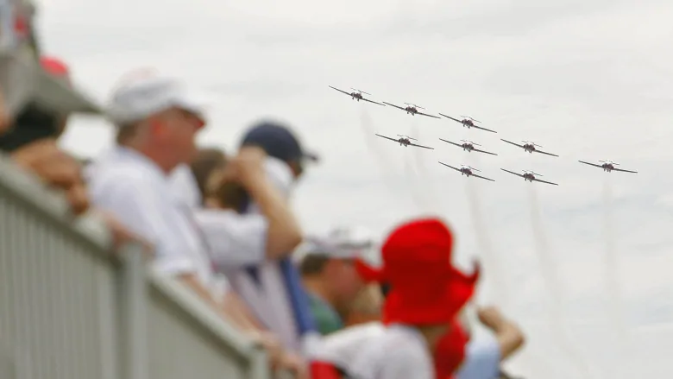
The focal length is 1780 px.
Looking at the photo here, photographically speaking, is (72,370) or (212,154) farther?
(212,154)

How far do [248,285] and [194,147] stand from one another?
1.37 metres

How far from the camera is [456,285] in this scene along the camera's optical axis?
13938 millimetres

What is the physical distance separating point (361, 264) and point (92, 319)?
10.4ft

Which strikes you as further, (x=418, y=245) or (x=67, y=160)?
(x=418, y=245)

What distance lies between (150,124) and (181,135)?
25 cm

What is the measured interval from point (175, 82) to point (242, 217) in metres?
1.38

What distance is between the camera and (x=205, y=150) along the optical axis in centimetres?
1565

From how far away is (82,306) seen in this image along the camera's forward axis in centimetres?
1177

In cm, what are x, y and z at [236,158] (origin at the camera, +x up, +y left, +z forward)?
(25, 82, 1458)

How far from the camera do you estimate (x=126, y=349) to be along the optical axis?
39.3 ft

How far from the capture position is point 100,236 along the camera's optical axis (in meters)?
11.6

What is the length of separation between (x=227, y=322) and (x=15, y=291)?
2084 millimetres

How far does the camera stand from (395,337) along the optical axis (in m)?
13.5

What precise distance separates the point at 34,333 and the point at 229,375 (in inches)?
73.7

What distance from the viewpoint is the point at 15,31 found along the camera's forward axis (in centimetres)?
1158

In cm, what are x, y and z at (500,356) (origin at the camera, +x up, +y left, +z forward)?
(-150, -147, 1598)

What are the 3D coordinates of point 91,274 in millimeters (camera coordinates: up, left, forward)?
(-564, 1614, 11742)

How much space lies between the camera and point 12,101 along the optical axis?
1141 centimetres

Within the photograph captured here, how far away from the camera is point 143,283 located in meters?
11.9
